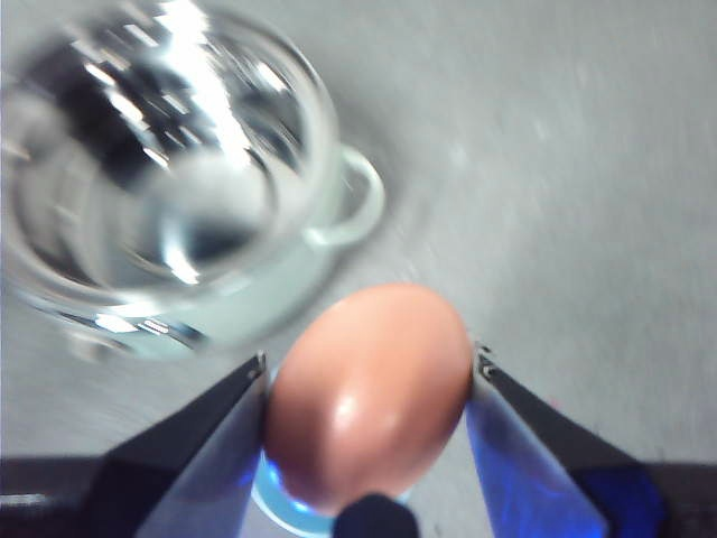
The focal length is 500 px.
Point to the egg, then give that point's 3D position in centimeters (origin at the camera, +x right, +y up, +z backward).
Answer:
(368, 391), at (0.0, -2.5, -10.3)

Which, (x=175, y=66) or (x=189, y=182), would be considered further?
(x=189, y=182)

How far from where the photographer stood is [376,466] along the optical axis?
0.101 m

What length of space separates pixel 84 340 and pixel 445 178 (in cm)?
32.4

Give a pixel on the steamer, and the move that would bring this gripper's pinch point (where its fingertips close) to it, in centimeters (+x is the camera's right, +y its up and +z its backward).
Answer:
(169, 191), offset (-17.2, 9.2, -30.8)

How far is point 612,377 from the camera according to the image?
0.421 metres

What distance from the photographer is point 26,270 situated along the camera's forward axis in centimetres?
30.4

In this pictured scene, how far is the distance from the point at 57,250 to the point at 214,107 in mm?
165

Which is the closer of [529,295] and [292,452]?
[292,452]

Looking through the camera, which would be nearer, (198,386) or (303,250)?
(303,250)

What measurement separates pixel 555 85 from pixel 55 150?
1.485 ft

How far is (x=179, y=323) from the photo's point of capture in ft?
1.028

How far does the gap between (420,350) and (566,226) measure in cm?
39.5

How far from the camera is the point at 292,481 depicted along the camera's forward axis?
10.5 centimetres

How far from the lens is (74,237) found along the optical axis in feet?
1.272

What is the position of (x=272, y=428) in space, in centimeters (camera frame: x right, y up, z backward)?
(-2.1, -3.6, -11.1)

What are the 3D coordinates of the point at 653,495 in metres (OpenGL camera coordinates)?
(0.033, -0.027, -0.059)

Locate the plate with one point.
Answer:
[275,493]

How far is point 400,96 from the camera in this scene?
50.5 cm

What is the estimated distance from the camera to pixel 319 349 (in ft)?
0.370
